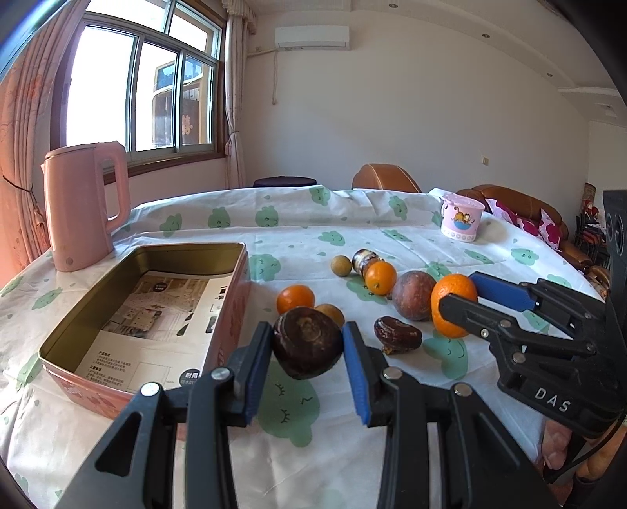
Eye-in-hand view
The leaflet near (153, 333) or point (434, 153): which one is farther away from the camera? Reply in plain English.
Depth comparison of the leaflet near (153, 333) and point (434, 153): the farther is point (434, 153).
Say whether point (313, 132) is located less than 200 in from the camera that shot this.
Yes.
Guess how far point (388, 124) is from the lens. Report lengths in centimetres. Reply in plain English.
From the viewpoint of this photo, point (388, 124) is 210.8 cm away.
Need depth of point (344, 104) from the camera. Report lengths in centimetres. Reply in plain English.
In this image, the depth of point (344, 104) is roughly 207.0 cm.
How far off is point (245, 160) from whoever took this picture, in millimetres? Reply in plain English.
The depth of point (245, 160) is 2421 mm.
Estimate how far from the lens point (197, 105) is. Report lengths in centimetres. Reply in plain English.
Along the camera's viewing axis, point (197, 105) is 169.1 cm out.
